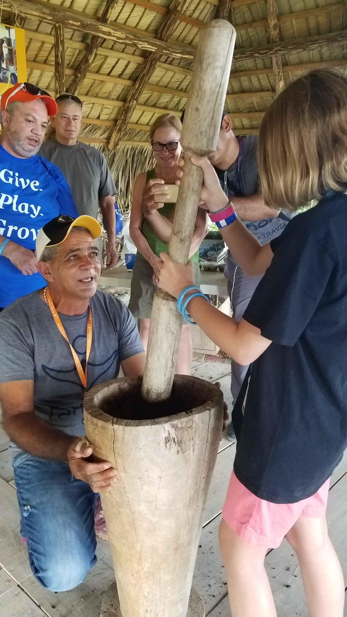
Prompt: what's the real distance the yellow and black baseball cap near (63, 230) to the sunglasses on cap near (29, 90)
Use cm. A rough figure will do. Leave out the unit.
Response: 89

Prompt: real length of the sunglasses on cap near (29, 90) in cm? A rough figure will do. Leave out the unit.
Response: 16

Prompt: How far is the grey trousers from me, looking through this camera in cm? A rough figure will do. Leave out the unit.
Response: 242

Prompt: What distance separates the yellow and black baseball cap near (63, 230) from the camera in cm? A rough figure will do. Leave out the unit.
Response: 172

